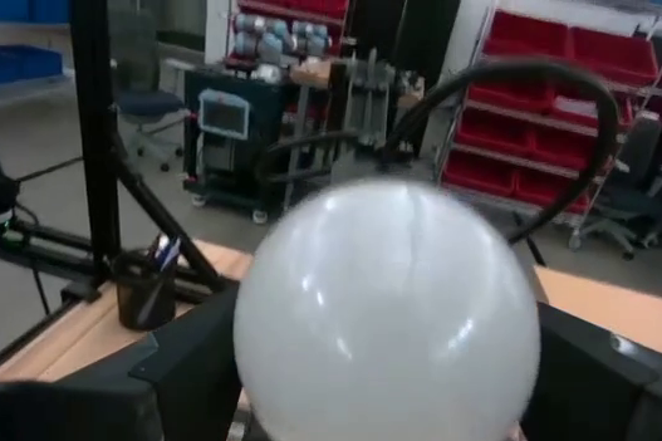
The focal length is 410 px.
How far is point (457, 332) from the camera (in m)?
0.07
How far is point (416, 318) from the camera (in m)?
0.07
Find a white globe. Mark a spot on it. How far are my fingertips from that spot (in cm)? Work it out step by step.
Where the fingertips would meet: at (368, 297), depth ≈ 10.9 cm
White globe: at (387, 333), depth ≈ 6.7 cm
Ahead = object depth - fingertip depth = 6.7 - 10.9 = -4.2 cm
Right of the fingertips ≈ -0.1 cm
Down from the fingertips ≈ -0.1 cm
Distance = sqrt(ahead^2 + right^2 + down^2) = sqrt((-4.2)^2 + (-0.1)^2 + (-0.1)^2) = 4.2 cm
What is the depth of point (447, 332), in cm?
6.6
